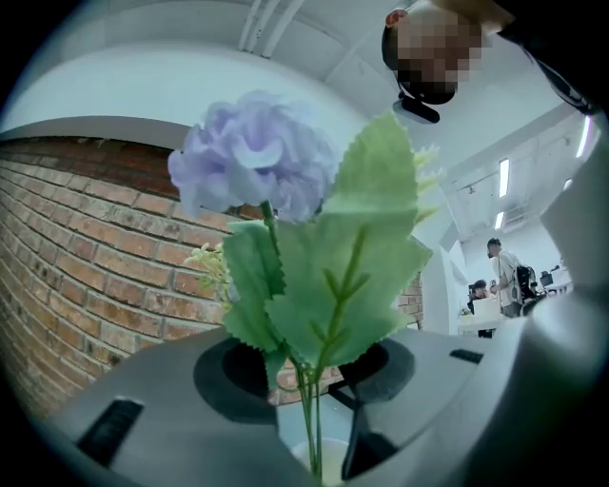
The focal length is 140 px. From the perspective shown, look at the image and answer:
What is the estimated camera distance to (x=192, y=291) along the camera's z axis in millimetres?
282

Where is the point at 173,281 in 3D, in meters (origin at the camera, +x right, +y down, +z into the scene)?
(-0.310, 0.088, 0.264)

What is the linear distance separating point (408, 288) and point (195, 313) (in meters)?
1.127

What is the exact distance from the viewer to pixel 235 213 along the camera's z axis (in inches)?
15.49

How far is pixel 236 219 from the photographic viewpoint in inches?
15.42

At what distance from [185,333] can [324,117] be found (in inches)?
39.58

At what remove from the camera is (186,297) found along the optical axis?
0.271 metres

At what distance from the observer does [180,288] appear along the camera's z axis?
0.879 feet

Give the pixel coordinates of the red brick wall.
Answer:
(87, 238)

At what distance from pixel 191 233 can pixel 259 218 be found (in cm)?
19.8

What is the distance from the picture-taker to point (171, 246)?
0.919ft

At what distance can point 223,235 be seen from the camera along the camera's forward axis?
0.360 metres

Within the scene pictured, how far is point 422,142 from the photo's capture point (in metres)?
1.141

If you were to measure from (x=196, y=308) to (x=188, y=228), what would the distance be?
0.203m

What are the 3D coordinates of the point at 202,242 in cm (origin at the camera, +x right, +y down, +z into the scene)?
(-26.5, -0.6, 32.5)
